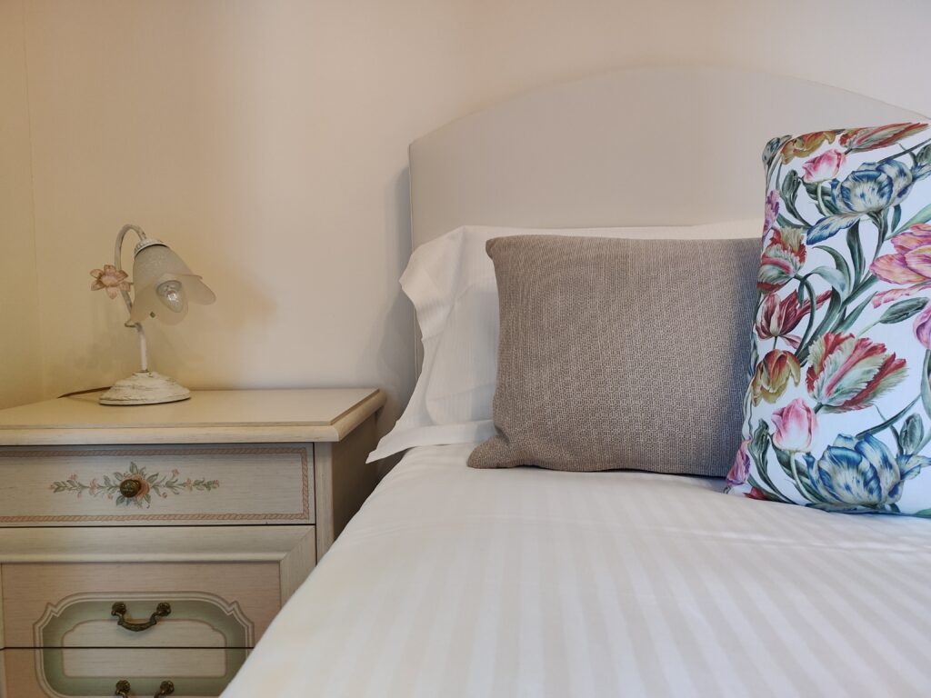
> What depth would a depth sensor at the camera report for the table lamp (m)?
1.64
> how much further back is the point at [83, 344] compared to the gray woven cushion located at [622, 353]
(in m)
0.68
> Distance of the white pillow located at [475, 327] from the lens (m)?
1.49
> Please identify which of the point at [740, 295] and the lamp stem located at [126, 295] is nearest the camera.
point at [740, 295]
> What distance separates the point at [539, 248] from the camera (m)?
1.32
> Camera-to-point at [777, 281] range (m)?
1.14
